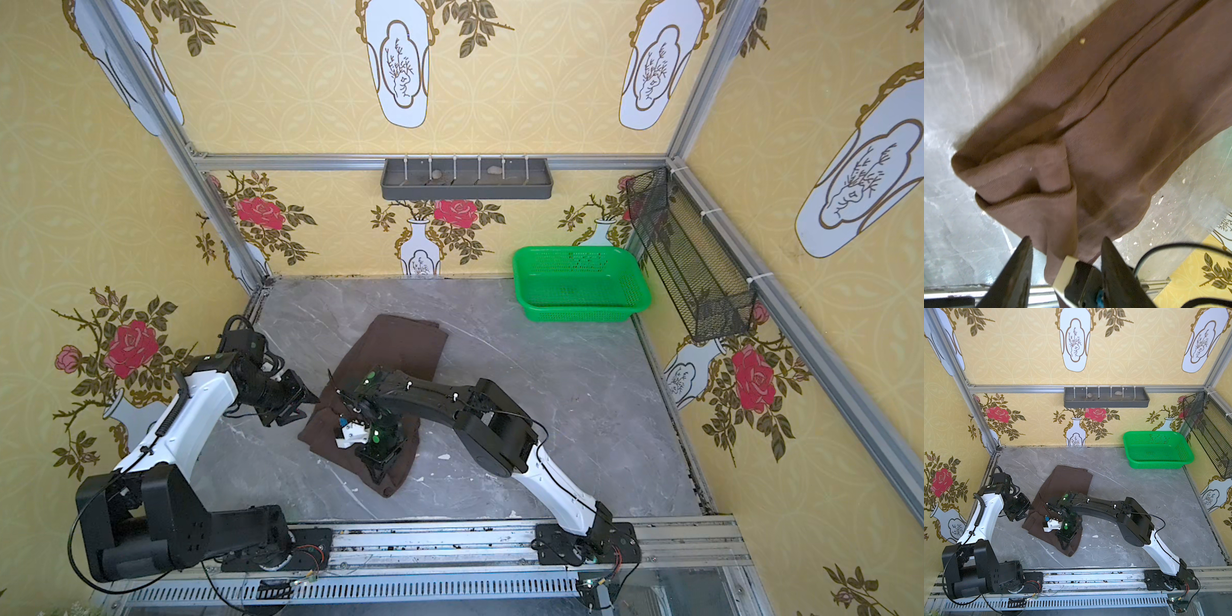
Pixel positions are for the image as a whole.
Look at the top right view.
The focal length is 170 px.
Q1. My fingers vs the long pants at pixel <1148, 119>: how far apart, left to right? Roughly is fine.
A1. Right by 10 cm.

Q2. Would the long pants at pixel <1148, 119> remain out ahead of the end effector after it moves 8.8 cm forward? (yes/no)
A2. Yes.

